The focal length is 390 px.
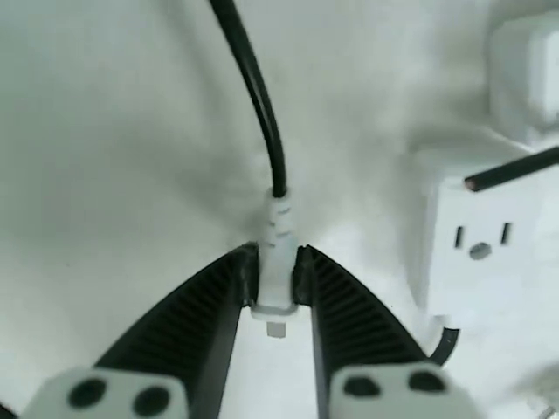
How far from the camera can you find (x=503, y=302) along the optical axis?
0.377 feet

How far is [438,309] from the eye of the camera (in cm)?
11.4

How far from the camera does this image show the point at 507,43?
0.091 m

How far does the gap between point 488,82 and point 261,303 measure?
0.089 m

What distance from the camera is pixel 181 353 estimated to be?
0.086 meters

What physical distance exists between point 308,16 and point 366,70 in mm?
20

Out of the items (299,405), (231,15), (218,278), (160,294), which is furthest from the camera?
(299,405)

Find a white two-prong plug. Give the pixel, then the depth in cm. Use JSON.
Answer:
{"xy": [278, 229], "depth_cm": 11.2}

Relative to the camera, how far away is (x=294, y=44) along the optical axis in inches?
3.96

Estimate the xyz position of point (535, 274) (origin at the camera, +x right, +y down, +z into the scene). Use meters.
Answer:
(0.082, 0.022, 0.132)

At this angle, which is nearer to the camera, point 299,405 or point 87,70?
point 87,70

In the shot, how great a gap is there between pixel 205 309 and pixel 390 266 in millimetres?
63

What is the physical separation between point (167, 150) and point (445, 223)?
0.257 ft

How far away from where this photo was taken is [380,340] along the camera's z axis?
90mm

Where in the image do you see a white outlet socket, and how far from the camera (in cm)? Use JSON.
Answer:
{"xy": [476, 241], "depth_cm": 10.4}

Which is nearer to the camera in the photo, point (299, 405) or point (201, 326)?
point (201, 326)

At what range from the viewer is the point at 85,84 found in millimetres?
104

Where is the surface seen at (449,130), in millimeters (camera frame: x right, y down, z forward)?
(45, -22, 111)

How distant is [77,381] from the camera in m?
0.073
